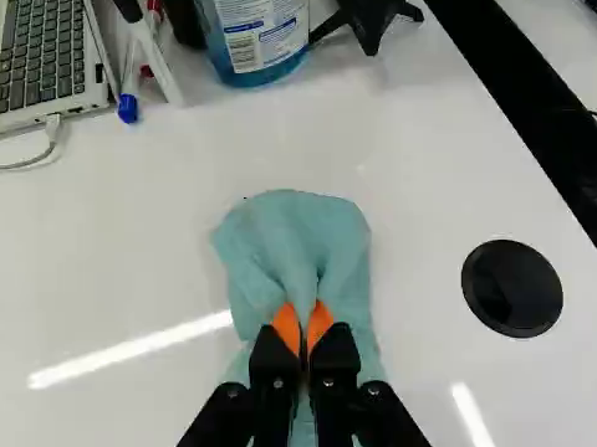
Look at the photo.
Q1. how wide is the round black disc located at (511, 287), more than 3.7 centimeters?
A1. Yes

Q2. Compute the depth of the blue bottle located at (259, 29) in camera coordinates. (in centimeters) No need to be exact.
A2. 28 centimeters

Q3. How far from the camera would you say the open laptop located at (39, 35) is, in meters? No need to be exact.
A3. 0.35 meters

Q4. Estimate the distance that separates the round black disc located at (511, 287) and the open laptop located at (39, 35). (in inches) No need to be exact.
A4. 24 inches

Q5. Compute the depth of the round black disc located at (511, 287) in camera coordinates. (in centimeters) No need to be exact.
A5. 27 centimeters

